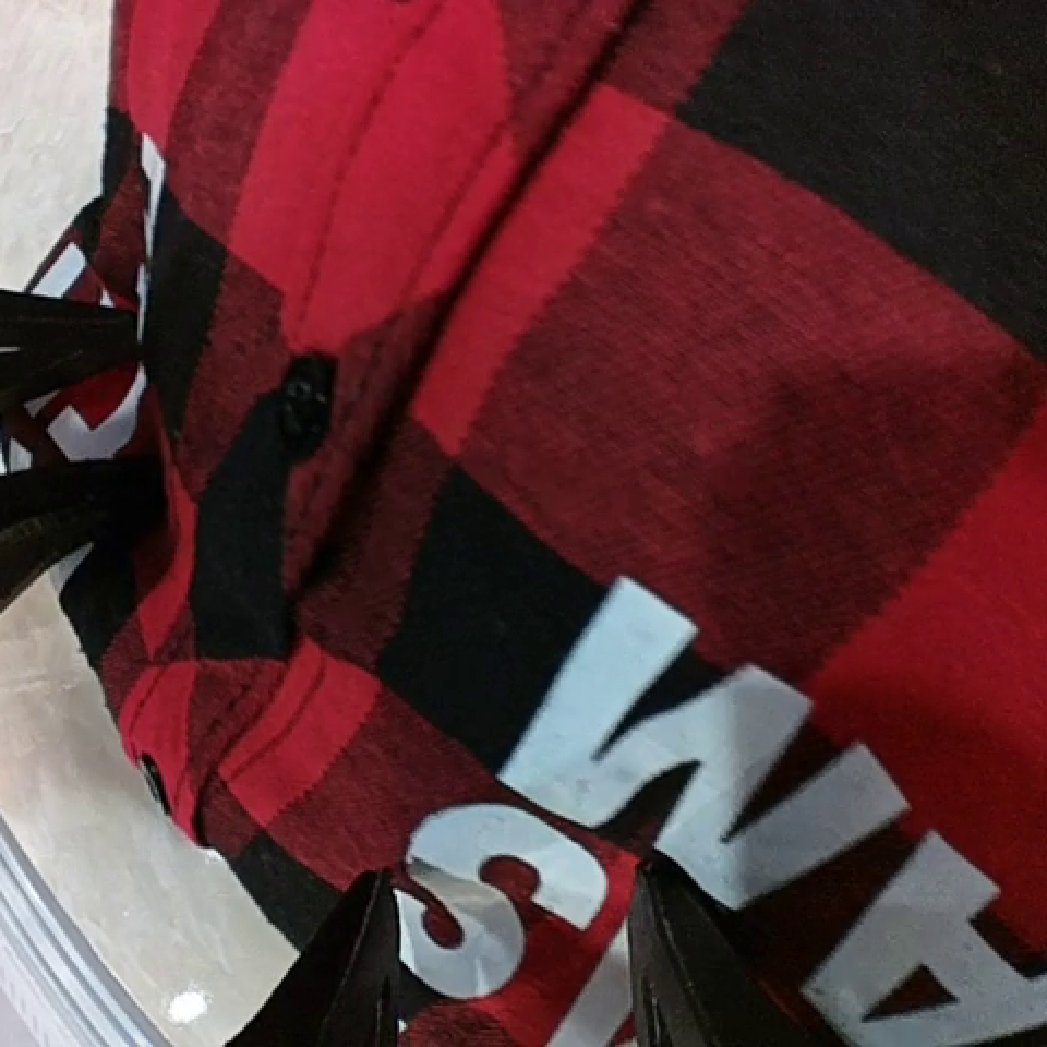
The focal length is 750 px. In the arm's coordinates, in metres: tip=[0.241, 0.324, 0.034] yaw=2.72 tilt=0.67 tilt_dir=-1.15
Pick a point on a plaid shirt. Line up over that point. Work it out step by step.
Plaid shirt: pixel (664, 398)
Where the gripper would land: (514, 903)
Gap right in the picture ≈ 0.028 m
Gap up in the picture ≈ 0.063 m
Picture right, in the arm's axes = (cos(yaw), sin(yaw)) = (cos(2.72), sin(2.72)) = (-0.912, 0.409)
Picture up, in the arm's axes = (-sin(yaw), cos(yaw)) = (-0.409, -0.912)
Move = gap right * picture right + gap up * picture up = 0.028 * (-0.912, 0.409) + 0.063 * (-0.409, -0.912) = (-0.051, -0.046) m
Goal = tip + move = (0.241, 0.324) + (-0.051, -0.046) = (0.190, 0.278) m
Length of the move = sqrt((-0.051)^2 + (-0.046)^2) = 0.069 m
Already lined up (within 0.02 m)? 0.069 >= 0.02, so no
